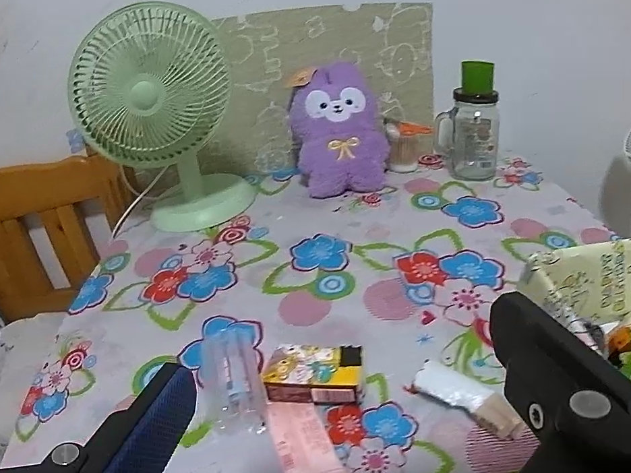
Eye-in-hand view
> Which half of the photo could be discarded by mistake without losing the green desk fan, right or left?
right
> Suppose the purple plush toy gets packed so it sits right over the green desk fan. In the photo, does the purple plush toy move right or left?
left
